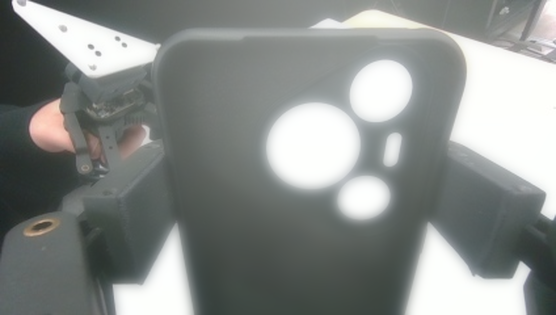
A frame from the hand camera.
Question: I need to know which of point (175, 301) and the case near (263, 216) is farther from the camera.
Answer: point (175, 301)

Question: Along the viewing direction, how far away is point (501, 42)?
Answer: around 53.2 inches

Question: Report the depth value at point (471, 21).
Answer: around 50.4 inches

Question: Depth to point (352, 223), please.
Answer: around 3.6 inches

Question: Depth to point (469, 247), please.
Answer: around 3.0 inches

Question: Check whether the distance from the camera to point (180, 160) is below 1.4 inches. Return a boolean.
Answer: false

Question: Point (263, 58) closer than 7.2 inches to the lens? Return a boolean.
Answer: true

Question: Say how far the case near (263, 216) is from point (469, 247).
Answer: around 2.3 inches

